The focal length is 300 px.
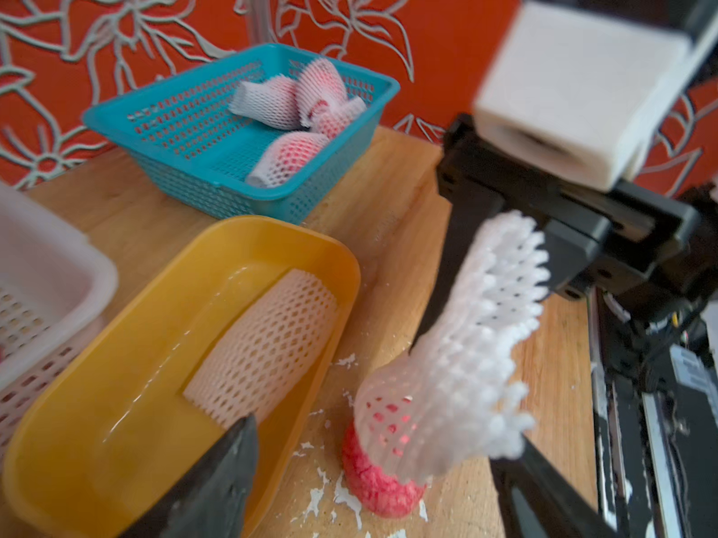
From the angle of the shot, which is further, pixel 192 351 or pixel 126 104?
pixel 126 104

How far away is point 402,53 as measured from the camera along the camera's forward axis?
1.866ft

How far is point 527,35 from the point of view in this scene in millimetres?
65

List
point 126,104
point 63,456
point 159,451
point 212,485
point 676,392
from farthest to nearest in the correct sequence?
point 126,104, point 676,392, point 159,451, point 63,456, point 212,485

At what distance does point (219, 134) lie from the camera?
1.653 feet

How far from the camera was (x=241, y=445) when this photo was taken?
88 millimetres

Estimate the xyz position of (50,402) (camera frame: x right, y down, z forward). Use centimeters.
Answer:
(-19.0, 7.7, 19.8)

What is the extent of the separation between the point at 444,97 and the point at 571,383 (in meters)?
0.522

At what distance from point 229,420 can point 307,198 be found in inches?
9.77

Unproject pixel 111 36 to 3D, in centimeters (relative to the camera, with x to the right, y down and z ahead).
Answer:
(-35.7, -31.7, 44.5)

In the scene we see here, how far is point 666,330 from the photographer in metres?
0.321

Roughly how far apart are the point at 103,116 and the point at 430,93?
1.739 ft

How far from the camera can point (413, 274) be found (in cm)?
37.4

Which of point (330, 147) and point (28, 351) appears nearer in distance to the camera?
point (28, 351)

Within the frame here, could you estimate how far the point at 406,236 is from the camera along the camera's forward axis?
0.417 m

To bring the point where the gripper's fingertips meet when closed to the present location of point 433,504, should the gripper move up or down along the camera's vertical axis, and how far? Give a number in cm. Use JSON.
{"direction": "down", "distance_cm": 12.3}

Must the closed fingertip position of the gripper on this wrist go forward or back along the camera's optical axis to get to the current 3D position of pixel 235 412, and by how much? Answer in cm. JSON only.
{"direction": "forward", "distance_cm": 14.0}

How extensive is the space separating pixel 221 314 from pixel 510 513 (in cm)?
27.8

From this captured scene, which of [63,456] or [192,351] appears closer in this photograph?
[63,456]

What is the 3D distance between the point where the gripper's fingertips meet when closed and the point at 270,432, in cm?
17.2

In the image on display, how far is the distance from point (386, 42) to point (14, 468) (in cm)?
68.9

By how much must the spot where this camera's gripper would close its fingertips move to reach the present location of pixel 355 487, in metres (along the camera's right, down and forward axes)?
(-0.007, 0.096, 0.121)

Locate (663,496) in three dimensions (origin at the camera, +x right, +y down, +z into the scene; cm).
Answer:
(26.1, 18.3, 25.1)

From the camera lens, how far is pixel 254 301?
0.307 metres

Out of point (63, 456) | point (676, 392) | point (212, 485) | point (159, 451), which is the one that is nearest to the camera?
point (212, 485)

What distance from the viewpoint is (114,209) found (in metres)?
0.409

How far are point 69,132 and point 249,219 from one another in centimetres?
36.7
